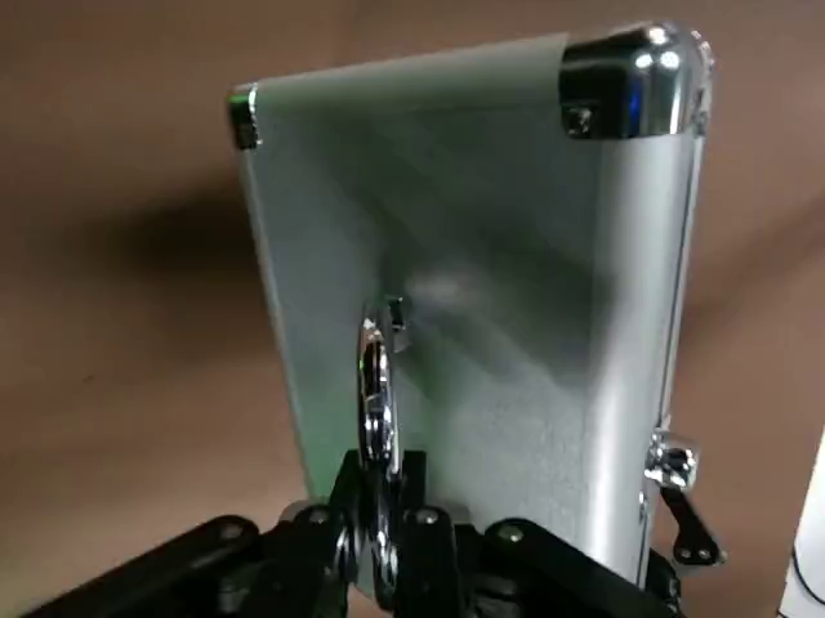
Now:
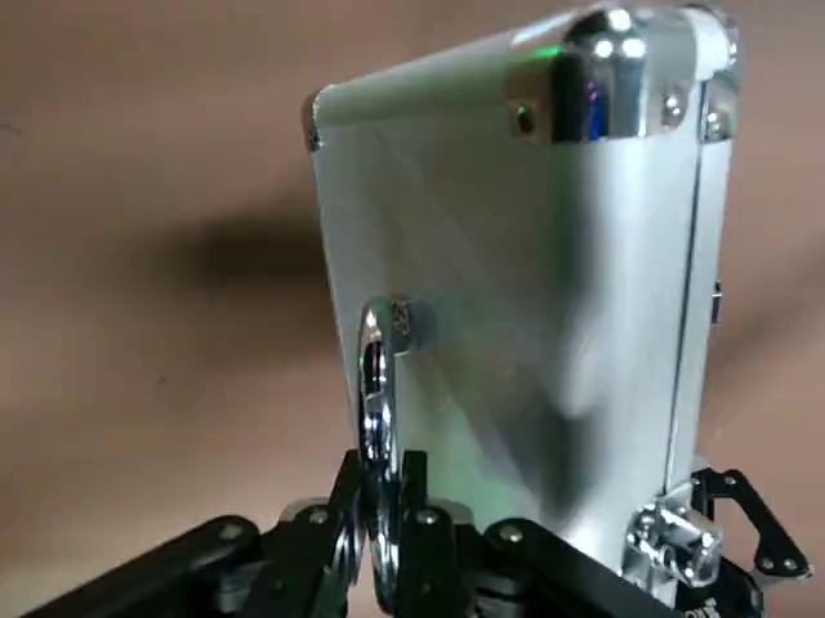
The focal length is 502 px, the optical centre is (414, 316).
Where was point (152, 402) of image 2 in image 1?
[79, 401]
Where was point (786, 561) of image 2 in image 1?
[701, 551]
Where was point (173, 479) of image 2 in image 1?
[105, 479]
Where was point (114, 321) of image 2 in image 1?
[31, 317]
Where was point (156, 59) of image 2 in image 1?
[62, 35]
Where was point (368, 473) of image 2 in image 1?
on the gripper
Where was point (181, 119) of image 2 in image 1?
[95, 102]
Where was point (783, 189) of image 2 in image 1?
[715, 186]
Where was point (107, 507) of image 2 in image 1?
[34, 510]
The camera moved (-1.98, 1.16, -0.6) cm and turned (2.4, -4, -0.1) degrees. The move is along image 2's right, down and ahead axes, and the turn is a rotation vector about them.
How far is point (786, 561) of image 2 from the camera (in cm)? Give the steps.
Same point in image 1: (701, 551)
Lens distortion: small
Without the rotation = (701, 551) rotated by (-2.4, 4, 0.1) degrees = (756, 589)
Disparity in x = 756 - 786 = -30 px
Pixels from centre = 756 - 414 = 342 px
Depth = (focal length * move right - pixels from centre * move ahead) / disparity = (502 * (-1.98) - 342 * (-0.6)) / (-30) = (-993.96 - (-205.2)) / (-30) = -788.76 / (-30) = 26.3 cm
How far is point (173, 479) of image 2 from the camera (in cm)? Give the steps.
Same point in image 1: (105, 479)
Lens distortion: small
Without the rotation = (105, 479) rotated by (-2.4, 4, 0.1) degrees = (147, 495)
Disparity in x = 147 - 173 = -26 px
Pixels from centre = 147 - 414 = -267 px
Depth = (focal length * move right - pixels from centre * move ahead) / disparity = (502 * (-1.98) - (-267) * (-0.6)) / (-26) = (-993.96 - 160.2) / (-26) = -1154.16 / (-26) = 44.4 cm
